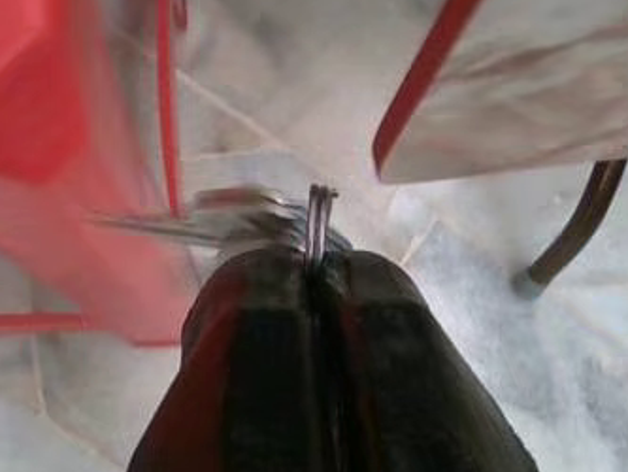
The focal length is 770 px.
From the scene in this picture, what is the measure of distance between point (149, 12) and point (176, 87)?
70mm

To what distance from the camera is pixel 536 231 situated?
0.720m

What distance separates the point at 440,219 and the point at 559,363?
167 millimetres

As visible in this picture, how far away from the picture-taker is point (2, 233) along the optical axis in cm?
30.6

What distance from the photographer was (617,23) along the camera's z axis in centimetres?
31.2

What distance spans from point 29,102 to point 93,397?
0.435 meters

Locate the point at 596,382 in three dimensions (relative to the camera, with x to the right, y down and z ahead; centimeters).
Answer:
(25.2, 13.2, 70.5)

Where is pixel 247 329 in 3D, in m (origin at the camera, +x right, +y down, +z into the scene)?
(-0.006, 0.009, 0.069)

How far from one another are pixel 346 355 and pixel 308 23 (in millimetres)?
680

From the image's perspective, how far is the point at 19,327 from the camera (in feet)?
1.626

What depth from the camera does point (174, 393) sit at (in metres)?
0.067

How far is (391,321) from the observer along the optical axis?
0.072 metres

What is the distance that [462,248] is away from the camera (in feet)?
2.310

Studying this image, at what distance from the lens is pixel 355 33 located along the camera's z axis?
72.3 centimetres

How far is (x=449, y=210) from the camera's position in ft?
2.324

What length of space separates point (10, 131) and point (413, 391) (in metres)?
0.206

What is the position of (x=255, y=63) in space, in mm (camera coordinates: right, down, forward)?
(-57, -160, 700)

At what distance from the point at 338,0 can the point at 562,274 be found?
332mm
